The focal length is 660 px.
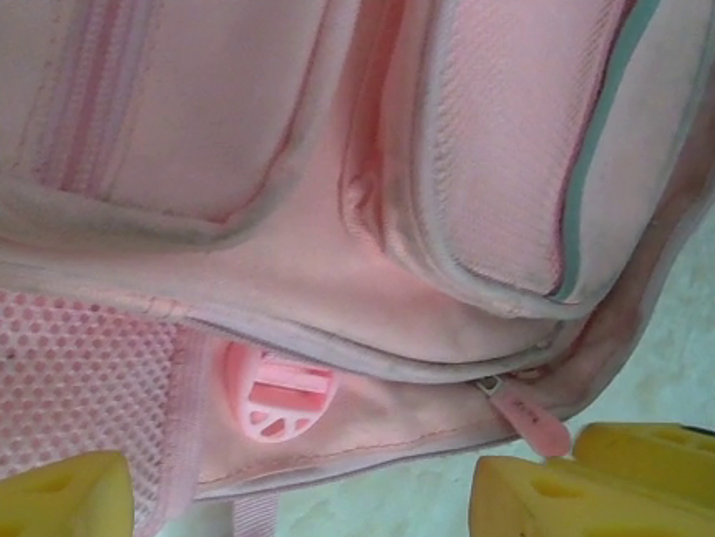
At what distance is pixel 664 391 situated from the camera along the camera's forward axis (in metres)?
0.459

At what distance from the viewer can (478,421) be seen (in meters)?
0.232

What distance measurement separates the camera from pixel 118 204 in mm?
110

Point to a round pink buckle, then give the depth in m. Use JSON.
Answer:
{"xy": [276, 393], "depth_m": 0.176}

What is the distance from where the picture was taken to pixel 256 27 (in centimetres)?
12.0

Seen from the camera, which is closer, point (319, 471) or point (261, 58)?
point (261, 58)

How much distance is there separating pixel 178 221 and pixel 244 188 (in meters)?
0.015

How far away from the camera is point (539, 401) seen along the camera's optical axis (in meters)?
0.243

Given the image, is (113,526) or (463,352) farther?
(463,352)

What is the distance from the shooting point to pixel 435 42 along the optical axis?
141 mm

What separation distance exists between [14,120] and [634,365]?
0.402m

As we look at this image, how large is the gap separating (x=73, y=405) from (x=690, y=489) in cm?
19.7

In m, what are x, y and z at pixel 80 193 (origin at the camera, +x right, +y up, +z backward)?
(-0.047, 0.013, -0.106)

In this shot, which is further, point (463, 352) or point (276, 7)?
point (463, 352)

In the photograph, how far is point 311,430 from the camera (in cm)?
18.8

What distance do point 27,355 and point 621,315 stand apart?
8.53 inches

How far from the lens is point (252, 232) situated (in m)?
0.126

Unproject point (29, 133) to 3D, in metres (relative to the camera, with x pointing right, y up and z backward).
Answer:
(-0.053, 0.022, -0.100)
